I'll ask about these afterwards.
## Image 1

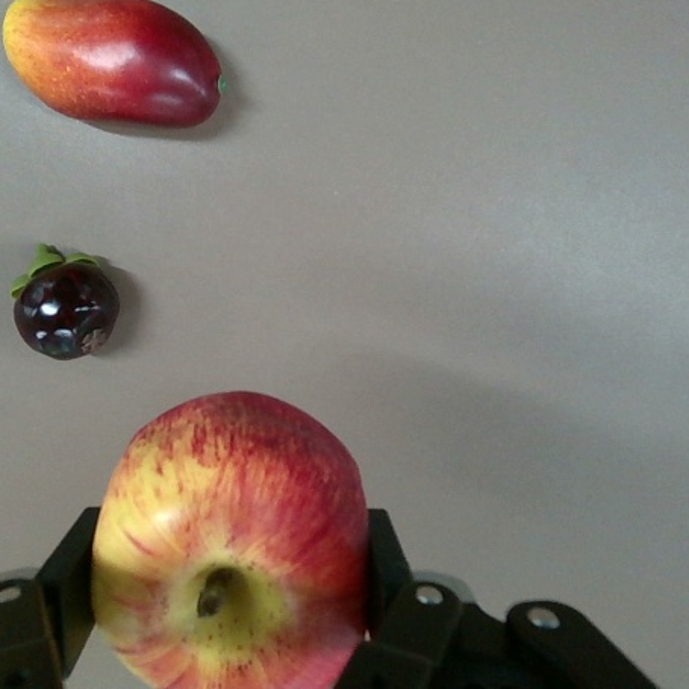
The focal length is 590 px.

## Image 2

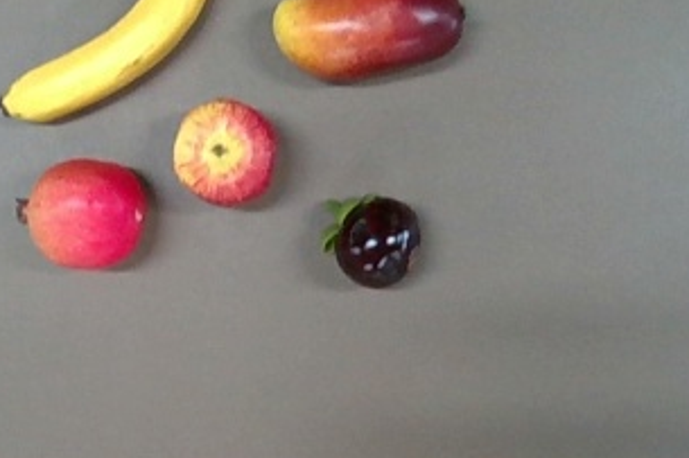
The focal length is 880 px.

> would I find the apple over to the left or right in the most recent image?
left
